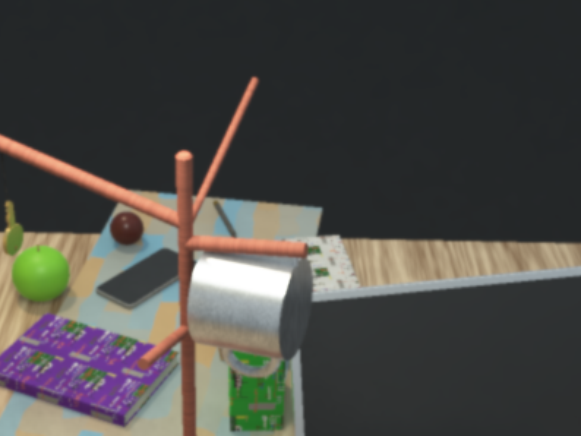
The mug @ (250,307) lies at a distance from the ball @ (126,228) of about 71 cm.
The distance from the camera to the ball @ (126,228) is 153 cm.
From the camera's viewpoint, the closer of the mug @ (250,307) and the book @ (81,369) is the mug.
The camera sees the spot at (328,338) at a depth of 111 cm.
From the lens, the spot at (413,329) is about 113 cm away.
